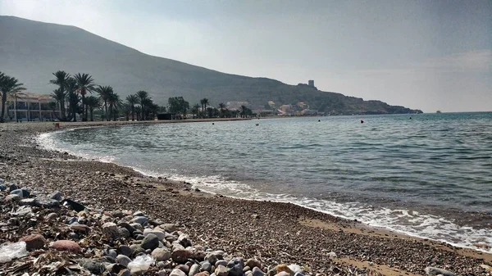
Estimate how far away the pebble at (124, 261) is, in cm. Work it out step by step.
Endpoints: (116, 257), (129, 262)
Actual span ~ 16.9 cm
Apparent span = sqrt((129 - 116)**2 + (262 - 257)**2) = 14 px
Focal length ~ 320 px
Depth = focal length * actual span / apparent span = 320 * 16.9 / 14 = 386.3 cm
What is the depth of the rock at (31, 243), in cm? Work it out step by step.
Endpoints: (25, 244), (45, 239)
Actual span ~ 23.2 cm
Apparent span = sqrt((45 - 25)**2 + (244 - 239)**2) = 21 px
Depth = focal length * actual span / apparent span = 320 * 23.2 / 21 = 353.5 cm
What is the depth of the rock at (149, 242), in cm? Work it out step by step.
Endpoints: (141, 244), (159, 244)
Actual span ~ 25.2 cm
Apparent span = 159 - 141 = 18 px
Depth = focal length * actual span / apparent span = 320 * 25.2 / 18 = 448.0 cm
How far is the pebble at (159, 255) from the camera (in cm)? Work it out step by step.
Endpoints: (150, 254), (171, 254)
Actual span ~ 26.0 cm
Apparent span = 171 - 150 = 21 px
Depth = focal length * actual span / apparent span = 320 * 26.0 / 21 = 396.2 cm
